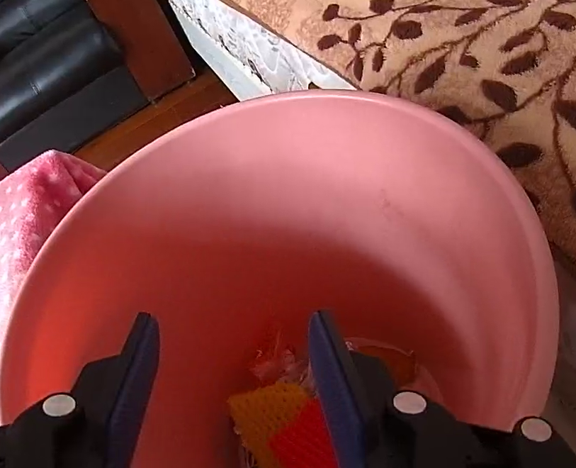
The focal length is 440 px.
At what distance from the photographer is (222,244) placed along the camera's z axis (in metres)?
0.260

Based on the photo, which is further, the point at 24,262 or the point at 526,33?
the point at 24,262

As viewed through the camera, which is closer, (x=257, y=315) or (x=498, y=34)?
(x=498, y=34)

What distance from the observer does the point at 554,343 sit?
0.102 metres

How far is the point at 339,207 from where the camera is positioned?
9.78 inches

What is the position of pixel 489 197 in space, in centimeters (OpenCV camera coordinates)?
(7.5, -1.3, 15.0)

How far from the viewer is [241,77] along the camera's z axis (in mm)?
796

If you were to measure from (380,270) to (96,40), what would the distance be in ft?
3.912

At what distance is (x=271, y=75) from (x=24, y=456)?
0.564m

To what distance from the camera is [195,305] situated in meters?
0.271

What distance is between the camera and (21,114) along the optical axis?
111.9cm

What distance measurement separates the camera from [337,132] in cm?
21.3

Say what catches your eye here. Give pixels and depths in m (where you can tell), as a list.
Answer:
- yellow foam net (266, 416)
- pink bin (283, 185): 0.243 m

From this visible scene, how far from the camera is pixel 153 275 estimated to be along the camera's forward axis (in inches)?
9.49

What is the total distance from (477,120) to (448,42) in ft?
0.218

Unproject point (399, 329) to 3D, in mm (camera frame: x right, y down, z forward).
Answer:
(83, 70, 308)

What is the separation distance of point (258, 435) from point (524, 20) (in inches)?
12.40

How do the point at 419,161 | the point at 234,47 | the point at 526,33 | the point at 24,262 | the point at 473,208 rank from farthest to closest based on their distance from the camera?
the point at 234,47 → the point at 24,262 → the point at 526,33 → the point at 419,161 → the point at 473,208
